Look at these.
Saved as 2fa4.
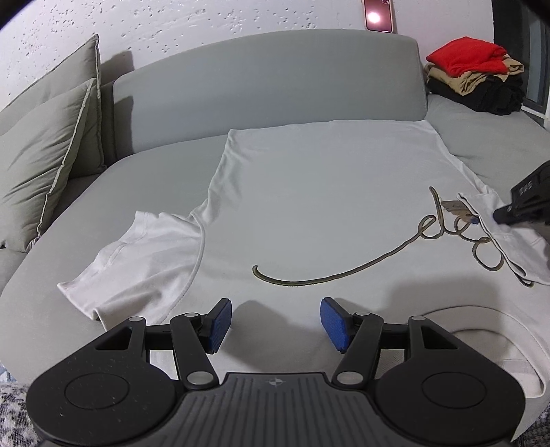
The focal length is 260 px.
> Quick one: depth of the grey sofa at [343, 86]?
47.8 centimetres
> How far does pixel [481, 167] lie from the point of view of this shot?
30.3 centimetres
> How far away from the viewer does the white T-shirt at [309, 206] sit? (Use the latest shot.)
27.6 centimetres
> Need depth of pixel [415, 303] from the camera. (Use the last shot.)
16.3 centimetres
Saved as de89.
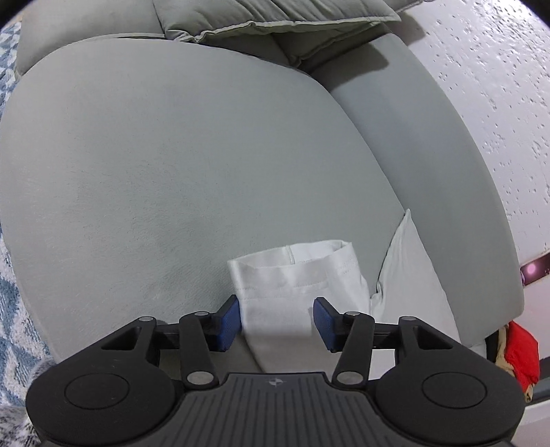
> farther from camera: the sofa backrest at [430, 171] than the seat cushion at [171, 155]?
Yes
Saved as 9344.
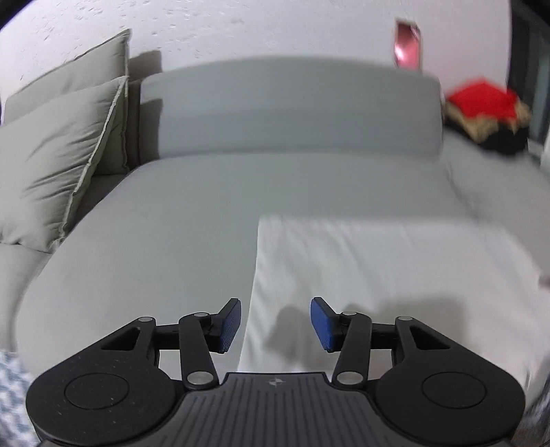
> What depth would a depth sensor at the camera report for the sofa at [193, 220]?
36.6 centimetres
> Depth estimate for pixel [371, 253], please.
28.9 centimetres
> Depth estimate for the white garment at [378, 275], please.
26.1 centimetres
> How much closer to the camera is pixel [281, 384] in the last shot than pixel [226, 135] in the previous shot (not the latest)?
18.4 centimetres
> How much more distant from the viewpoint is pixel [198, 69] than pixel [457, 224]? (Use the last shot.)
23.5 centimetres
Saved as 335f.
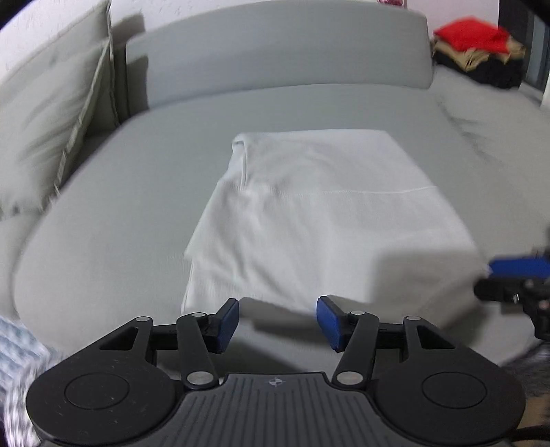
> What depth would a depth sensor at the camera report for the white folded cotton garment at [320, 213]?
22.2 centimetres
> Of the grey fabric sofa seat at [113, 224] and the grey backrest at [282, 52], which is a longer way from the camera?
The grey backrest
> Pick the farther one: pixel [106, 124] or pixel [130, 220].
Pixel [106, 124]
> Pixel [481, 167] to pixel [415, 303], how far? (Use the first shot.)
32.6 centimetres
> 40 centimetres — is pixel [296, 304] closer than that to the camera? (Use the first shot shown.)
Yes
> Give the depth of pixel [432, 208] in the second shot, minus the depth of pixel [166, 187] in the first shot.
10.9 centimetres
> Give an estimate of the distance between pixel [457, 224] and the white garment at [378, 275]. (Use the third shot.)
19.7 centimetres
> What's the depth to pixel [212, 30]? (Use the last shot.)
46.1 centimetres
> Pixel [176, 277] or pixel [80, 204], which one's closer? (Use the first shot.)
Pixel [176, 277]
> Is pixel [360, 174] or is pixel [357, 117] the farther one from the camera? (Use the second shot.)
Pixel [357, 117]
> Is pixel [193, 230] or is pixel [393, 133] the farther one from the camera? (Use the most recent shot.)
Pixel [393, 133]
